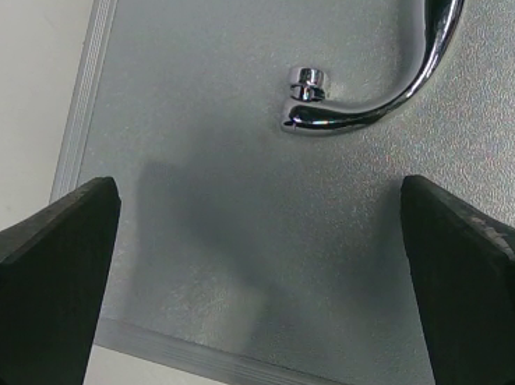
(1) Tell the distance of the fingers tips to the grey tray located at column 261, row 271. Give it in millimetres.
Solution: 26
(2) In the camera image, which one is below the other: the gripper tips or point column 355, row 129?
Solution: the gripper tips
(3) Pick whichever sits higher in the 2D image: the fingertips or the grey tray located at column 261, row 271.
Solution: the fingertips
